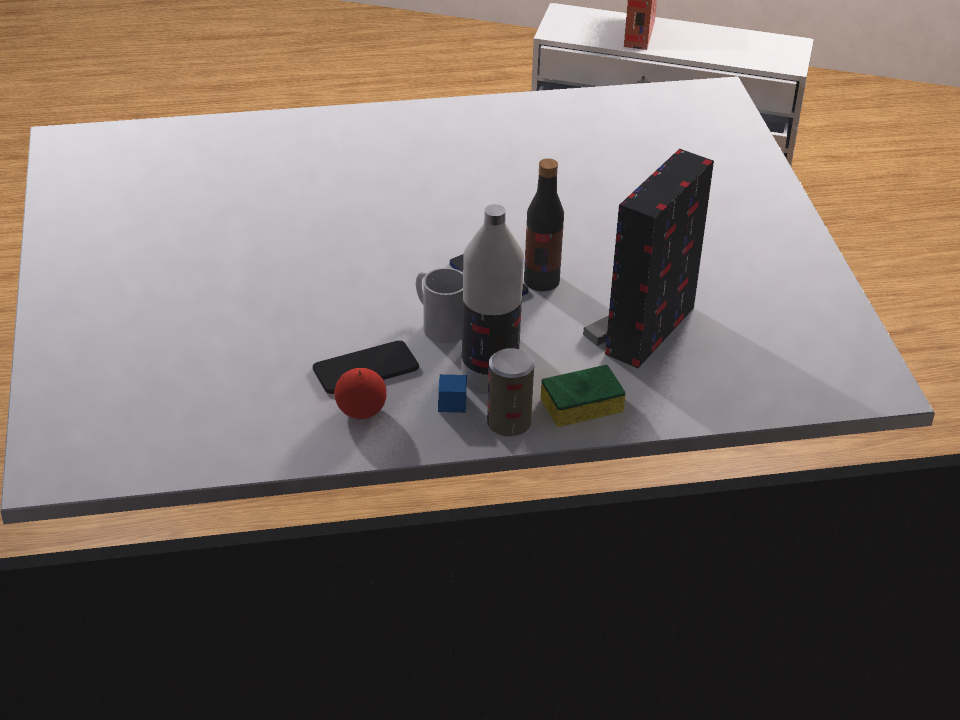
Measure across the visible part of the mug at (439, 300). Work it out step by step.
Actual size ≈ 11.7 cm
Edge pixels: (439, 268), (439, 342)
Apparent size = 342 - 268 = 74 px
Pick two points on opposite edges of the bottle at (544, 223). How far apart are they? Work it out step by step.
Actual size ≈ 5.8 cm
Edge pixels: (527, 223), (563, 225)
Apparent size = sqrt((563 - 527)^2 + (225 - 223)^2) = 36 px
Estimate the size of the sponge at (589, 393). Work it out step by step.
Actual size ≈ 11.9 cm
Edge pixels: (544, 404), (621, 386)
Apparent size = sqrt((621 - 544)^2 + (404 - 386)^2) = 79 px
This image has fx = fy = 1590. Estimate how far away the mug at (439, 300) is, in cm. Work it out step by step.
Distance = focal length * actual size / apparent size = 1590 * 11.7 / 74 = 251.4 cm
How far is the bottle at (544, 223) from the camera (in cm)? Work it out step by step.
Distance = focal length * actual size / apparent size = 1590 * 5.8 / 36 = 256.2 cm
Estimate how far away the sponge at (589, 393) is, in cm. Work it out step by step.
Distance = focal length * actual size / apparent size = 1590 * 11.9 / 79 = 239.5 cm
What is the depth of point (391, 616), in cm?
198.2
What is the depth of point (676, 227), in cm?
239.1
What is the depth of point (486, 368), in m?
2.397
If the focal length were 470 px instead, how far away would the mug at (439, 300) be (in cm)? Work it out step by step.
Distance = focal length * actual size / apparent size = 470 * 11.7 / 74 = 74.3 cm
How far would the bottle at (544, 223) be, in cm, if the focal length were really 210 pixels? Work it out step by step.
Distance = focal length * actual size / apparent size = 210 * 5.8 / 36 = 33.8 cm
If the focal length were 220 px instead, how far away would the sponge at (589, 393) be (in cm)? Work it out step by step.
Distance = focal length * actual size / apparent size = 220 * 11.9 / 79 = 33.1 cm
